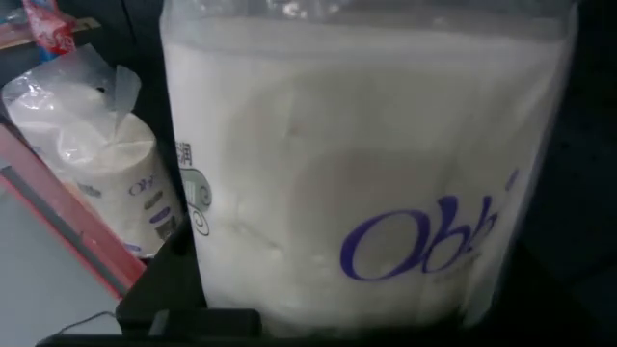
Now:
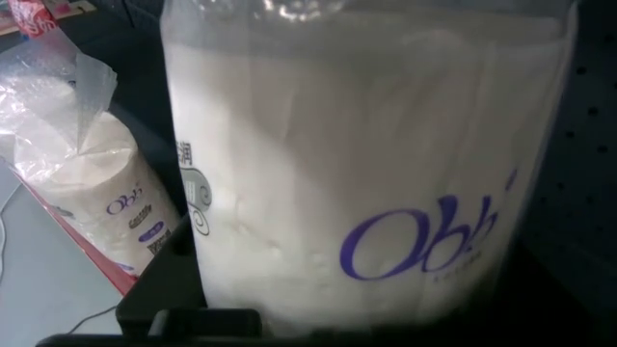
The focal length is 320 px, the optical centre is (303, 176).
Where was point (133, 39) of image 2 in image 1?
[135, 54]
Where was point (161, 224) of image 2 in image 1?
[168, 209]
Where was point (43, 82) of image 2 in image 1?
[77, 87]
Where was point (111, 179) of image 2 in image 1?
[135, 165]
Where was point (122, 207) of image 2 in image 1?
[141, 190]
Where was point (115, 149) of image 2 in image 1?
[140, 141]
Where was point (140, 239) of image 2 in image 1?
[150, 220]
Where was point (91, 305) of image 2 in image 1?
[72, 313]
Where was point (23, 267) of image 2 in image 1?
out of view
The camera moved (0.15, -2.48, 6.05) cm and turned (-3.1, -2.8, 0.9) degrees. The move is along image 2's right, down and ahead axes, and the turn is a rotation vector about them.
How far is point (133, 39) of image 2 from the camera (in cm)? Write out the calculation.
Same point in image 1: (135, 54)
Lens distortion: small
Corrected for the turn = (135, 54) rotated by (3.1, 2.8, -0.9) degrees = (149, 40)
Parallax in x = 149 - 133 = 16 px
Pixels from centre = 149 - 303 = -154 px
Depth = (focal length · move right - pixels from centre · move ahead) / parallax = (320 · 0.15 - (-154) · 6.05) / 16 = (48 - (-931.7)) / 16 = 979.7 / 16 = 61.2 cm
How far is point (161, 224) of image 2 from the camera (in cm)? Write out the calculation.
Same point in image 1: (168, 209)
Lens distortion: small
Corrected for the turn = (168, 209) rotated by (3.1, 2.8, -0.9) degrees = (187, 193)
Parallax in y = 193 - 224 = -31 px
Pixels from centre = 193 - 176 = 17 px
Depth = (focal length · move down - pixels from centre · move ahead) / parallax = (320 · (-2.48) - 17 · 6.05) / (-31) = (-793.6 - 102.85) / (-31) = -896.45 / (-31) = 28.9 cm
